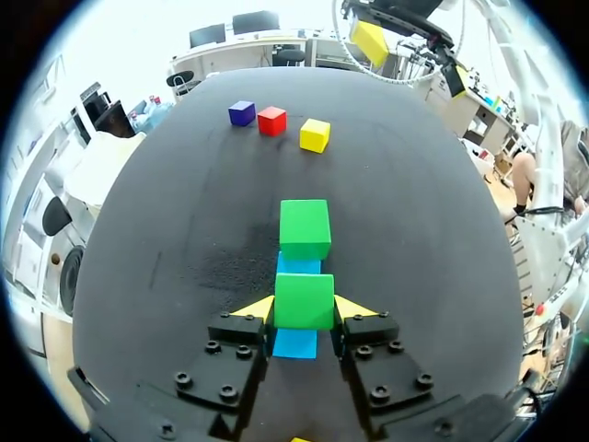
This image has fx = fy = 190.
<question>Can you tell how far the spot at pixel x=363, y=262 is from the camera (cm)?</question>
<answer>It's about 16.8 cm away.</answer>
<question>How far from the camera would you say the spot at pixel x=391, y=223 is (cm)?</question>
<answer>Around 19.0 cm.</answer>
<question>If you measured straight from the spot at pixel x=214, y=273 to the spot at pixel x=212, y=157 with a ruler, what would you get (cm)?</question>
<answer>I'd say 16.0 cm.</answer>
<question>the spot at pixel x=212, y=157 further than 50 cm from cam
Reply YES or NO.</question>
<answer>NO.</answer>
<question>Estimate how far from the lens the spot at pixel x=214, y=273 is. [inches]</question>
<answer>Depth: 6.2 in.</answer>
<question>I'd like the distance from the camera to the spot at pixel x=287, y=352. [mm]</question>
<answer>Depth: 104 mm.</answer>
